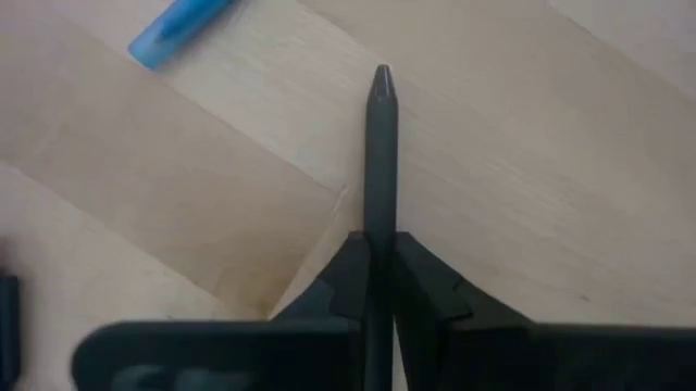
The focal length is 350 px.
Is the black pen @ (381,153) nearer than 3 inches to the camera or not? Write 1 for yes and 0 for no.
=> 0
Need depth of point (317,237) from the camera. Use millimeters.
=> Approximately 117 millimeters
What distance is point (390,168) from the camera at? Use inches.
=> Approximately 4.3 inches
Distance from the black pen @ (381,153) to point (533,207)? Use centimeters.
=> Approximately 5.9 centimeters
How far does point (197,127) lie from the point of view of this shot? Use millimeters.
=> Approximately 116 millimeters
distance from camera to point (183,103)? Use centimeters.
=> Approximately 11.6 centimeters
